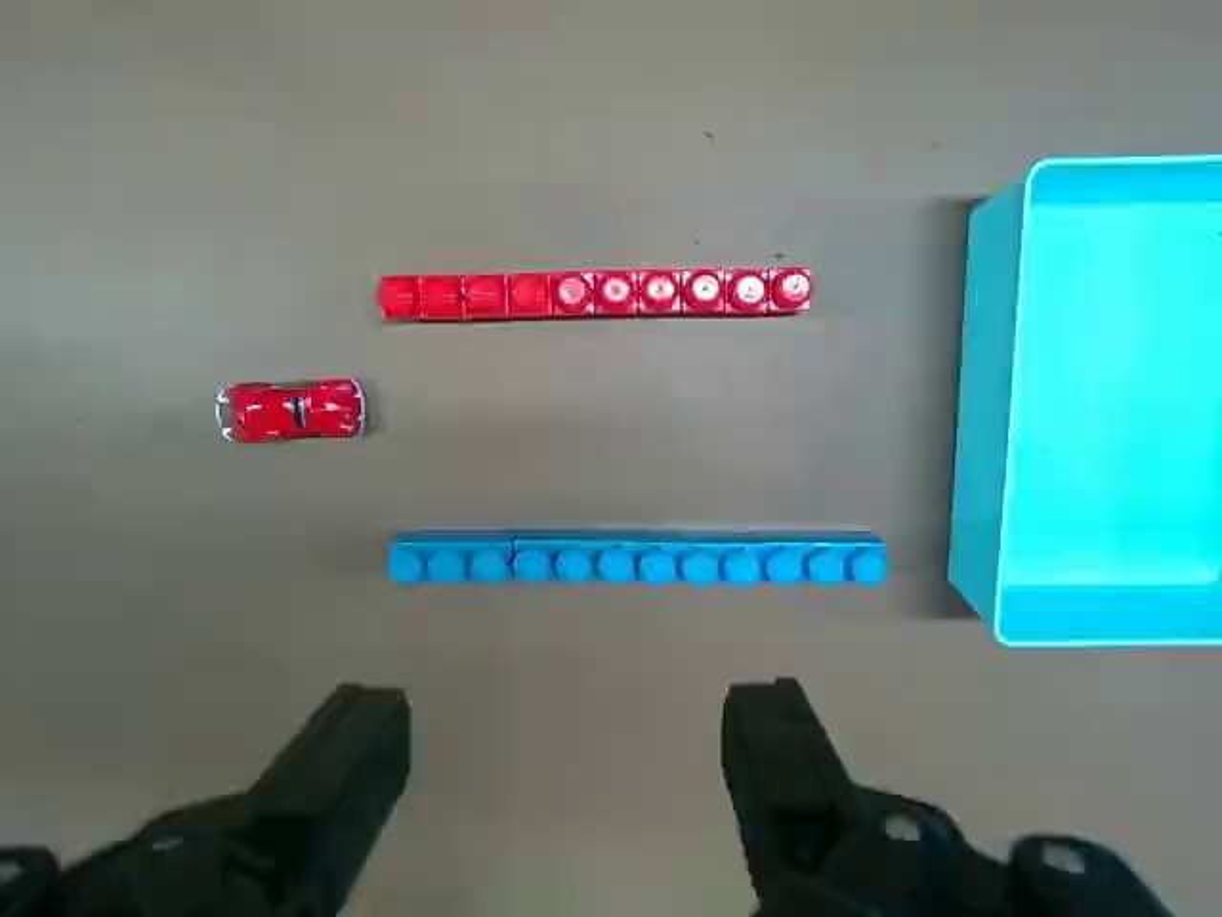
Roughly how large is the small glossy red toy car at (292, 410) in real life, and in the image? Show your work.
Physical size ≈ 12.1 cm
Endpoints: (216, 414), (365, 407)
Apparent size = √((365 − 216)² + (414 − 407)²) = 149 px
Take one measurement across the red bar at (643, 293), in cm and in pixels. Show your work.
Physical size ≈ 30.4 cm
Endpoints: (378, 299), (812, 290)
Apparent size = √((812 − 378)² + (299 − 290)²) = 434 px
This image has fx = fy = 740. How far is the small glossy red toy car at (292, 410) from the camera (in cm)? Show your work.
Depth = focal length × physical size ÷ apparent size = 740 × 12.1 ÷ 149 = 60.1 cm
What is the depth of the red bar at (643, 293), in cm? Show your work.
Depth = focal length × physical size ÷ apparent size = 740 × 30.4 ÷ 434 = 51.8 cm
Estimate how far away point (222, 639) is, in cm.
62.3
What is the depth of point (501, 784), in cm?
63.9
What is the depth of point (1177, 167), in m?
0.460
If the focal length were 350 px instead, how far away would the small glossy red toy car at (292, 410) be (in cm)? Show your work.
Depth = focal length × physical size ÷ apparent size = 350 × 12.1 ÷ 149 = 28.4 cm
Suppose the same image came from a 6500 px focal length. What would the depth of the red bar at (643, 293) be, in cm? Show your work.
Depth = focal length × physical size ÷ apparent size = 6500 × 30.4 ÷ 434 = 455.3 cm
